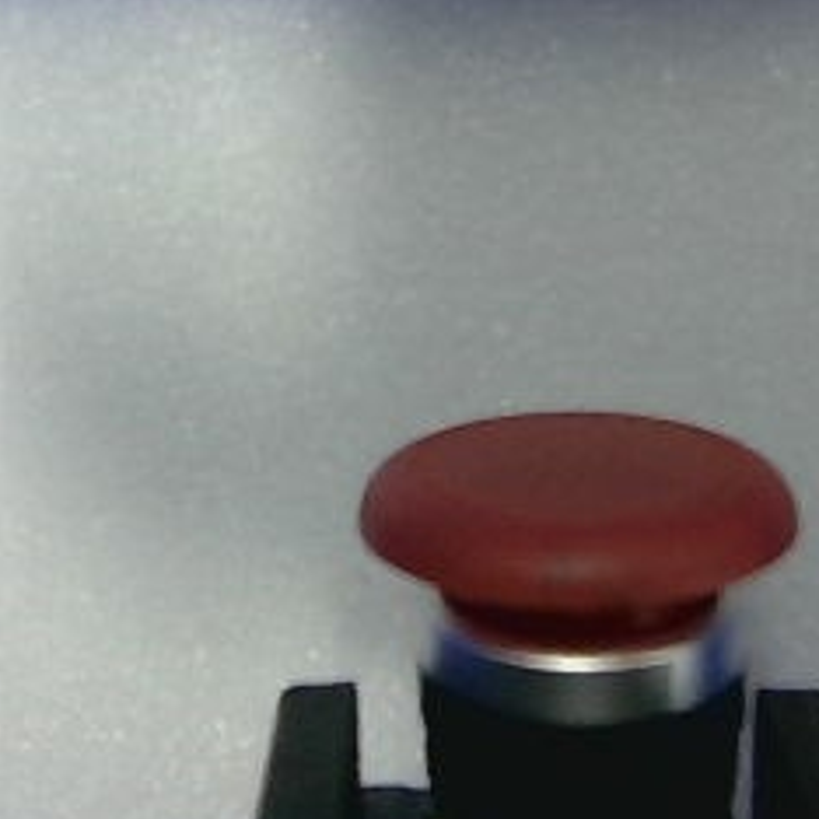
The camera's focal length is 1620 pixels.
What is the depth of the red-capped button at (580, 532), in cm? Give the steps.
Physical size ~ 4.0 cm
Edges: (362, 532), (796, 532)
Size in the image = 796 - 362 = 434 px
Depth = focal length * physical size / size in the image = 1620 * 4.0 / 434 = 14.9 cm
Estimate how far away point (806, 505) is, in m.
0.184
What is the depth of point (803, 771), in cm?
13.4
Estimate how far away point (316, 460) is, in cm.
18.2
